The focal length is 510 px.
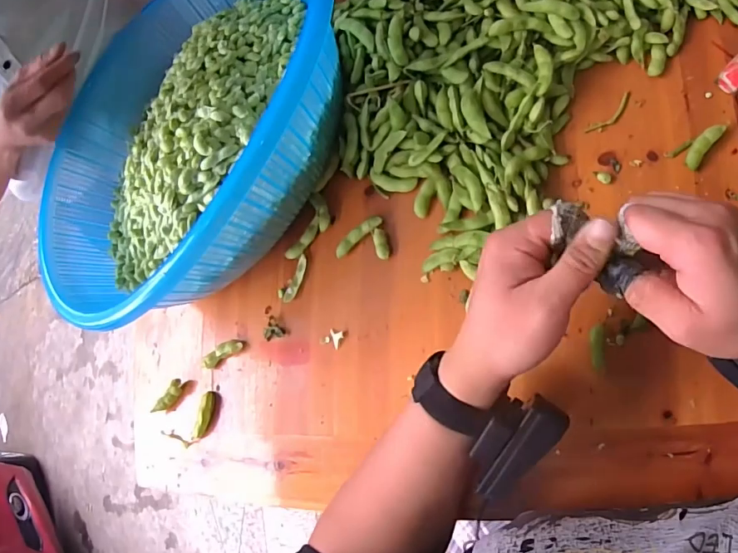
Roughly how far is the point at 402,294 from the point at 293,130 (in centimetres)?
16.9

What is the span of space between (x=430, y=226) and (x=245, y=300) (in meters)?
0.213

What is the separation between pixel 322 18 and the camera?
1.232ft

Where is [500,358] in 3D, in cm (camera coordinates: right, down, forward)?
(7.2, 4.5, 27.1)

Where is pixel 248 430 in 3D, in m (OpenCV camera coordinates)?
(-0.129, 0.146, 0.491)

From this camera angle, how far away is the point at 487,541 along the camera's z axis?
0.894 ft

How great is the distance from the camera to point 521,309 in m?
0.258

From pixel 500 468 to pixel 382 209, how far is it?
266mm

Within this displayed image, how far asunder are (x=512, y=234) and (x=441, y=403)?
0.109 m

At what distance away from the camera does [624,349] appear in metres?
0.342

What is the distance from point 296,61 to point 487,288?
0.226 m

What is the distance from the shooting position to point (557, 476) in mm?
340

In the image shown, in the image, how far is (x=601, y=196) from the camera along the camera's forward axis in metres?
0.381

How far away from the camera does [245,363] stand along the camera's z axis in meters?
0.507

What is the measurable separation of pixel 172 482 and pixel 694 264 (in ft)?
1.840

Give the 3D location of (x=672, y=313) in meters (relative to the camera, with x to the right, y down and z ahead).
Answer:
(0.150, 0.016, 0.222)

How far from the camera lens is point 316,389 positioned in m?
0.459

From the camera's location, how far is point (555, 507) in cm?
32.7
